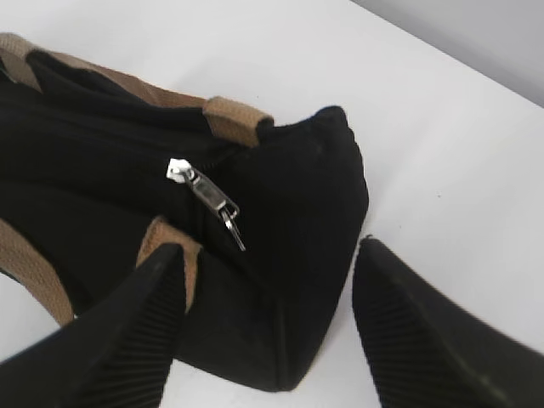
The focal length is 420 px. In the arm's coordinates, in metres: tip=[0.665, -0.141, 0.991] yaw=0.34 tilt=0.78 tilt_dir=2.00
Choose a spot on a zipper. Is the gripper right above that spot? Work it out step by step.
Zipper: pixel (209, 196)
Where the gripper would land: (291, 316)
Offset right in the image ≈ -0.027 m
Offset up in the image ≈ 0.037 m
Image right, in the arm's axes = (cos(yaw), sin(yaw)) = (cos(0.34), sin(0.34)) = (0.943, 0.333)
Image up, in the arm's axes = (-sin(yaw), cos(yaw)) = (-0.333, 0.943)
Move = offset right * image right + offset up * image up = -0.027 * (0.943, 0.333) + 0.037 * (-0.333, 0.943) = (-0.038, 0.026) m
Target = tip + move = (0.665, -0.141) + (-0.038, 0.026) = (0.627, -0.115) m
Length of the move = sqrt((-0.038)^2 + 0.026^2) = 0.046 m
Lined up (within 0.02 m)? 0.046 >= 0.02, so no
